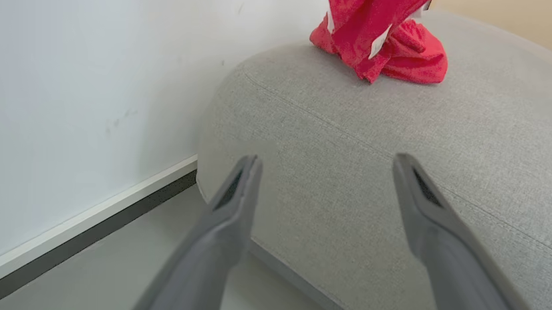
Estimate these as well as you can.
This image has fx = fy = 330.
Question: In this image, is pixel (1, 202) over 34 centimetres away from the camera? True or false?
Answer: True.

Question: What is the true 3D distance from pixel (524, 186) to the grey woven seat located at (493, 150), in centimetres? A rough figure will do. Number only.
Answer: 5

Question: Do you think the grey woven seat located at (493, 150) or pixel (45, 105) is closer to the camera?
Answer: grey woven seat located at (493, 150)

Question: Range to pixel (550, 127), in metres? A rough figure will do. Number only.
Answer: 0.39

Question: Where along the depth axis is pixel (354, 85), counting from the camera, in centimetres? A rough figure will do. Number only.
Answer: 40

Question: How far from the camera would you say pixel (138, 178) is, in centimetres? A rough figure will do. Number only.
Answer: 59

